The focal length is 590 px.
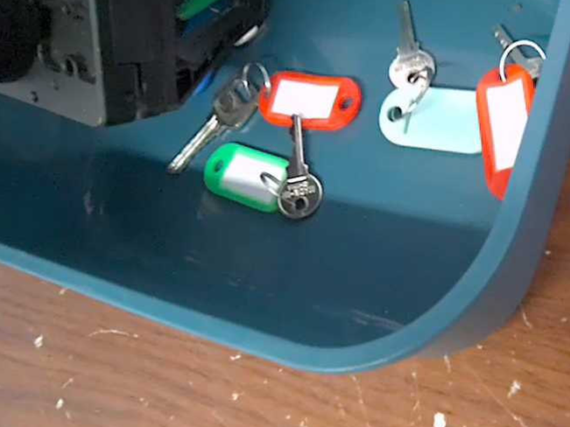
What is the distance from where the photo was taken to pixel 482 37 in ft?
0.746

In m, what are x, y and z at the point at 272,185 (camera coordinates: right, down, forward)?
(-0.002, -0.011, 0.258)

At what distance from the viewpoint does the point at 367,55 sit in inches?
10.18

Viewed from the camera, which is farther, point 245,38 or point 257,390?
point 245,38

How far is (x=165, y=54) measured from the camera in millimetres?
235

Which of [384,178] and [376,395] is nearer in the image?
[376,395]

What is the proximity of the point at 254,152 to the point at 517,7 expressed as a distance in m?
0.124

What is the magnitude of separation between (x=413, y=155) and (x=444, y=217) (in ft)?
0.096

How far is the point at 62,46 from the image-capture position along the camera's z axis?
0.722 ft

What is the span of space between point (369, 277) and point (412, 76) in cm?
7.9

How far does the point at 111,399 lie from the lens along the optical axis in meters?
0.282

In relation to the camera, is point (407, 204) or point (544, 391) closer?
point (544, 391)

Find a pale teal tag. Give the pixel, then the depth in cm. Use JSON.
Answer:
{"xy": [432, 120], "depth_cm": 22.7}

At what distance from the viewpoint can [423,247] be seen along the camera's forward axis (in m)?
0.215

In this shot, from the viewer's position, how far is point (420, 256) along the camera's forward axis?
214 mm

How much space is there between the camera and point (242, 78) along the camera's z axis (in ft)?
0.960

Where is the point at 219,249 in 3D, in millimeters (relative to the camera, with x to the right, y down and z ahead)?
(-25, 15, 274)

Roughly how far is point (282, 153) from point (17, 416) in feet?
0.552
